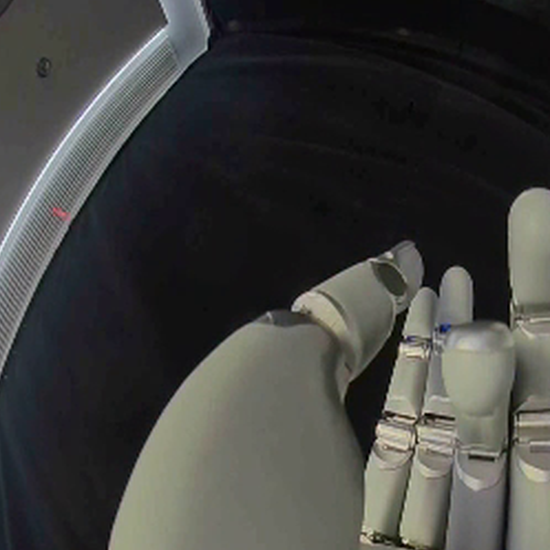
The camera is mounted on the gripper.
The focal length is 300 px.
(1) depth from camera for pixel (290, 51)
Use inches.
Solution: 44.0
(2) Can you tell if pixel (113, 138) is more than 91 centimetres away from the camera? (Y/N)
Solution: Y.
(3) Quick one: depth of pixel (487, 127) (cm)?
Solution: 66.5
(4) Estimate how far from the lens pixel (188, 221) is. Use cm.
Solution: 84.2
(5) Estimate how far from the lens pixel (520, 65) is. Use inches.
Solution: 27.8
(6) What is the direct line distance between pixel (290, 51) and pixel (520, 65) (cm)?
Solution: 81.6
